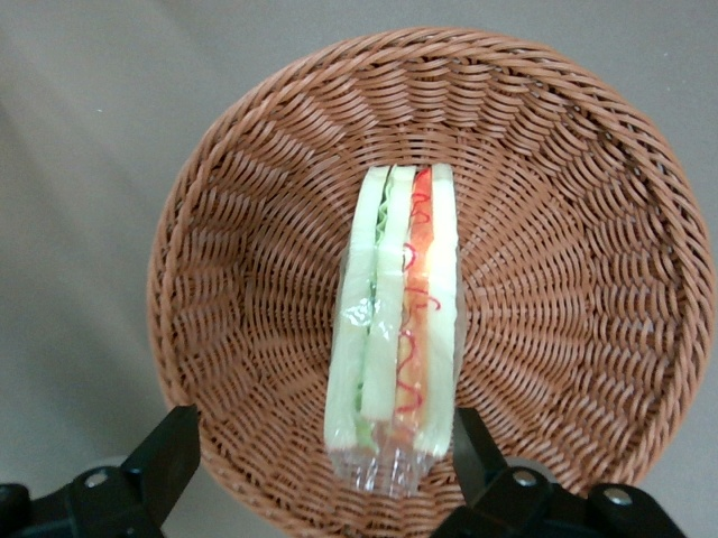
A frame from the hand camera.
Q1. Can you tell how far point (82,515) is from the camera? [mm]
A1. ~91mm.

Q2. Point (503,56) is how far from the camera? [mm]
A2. ~200mm.

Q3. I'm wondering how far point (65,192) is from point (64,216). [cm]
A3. ~1.6cm.

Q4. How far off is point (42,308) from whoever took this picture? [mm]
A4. ~295mm.

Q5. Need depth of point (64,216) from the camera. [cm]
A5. ~28.2cm.

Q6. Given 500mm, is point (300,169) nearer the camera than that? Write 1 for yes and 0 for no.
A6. 1

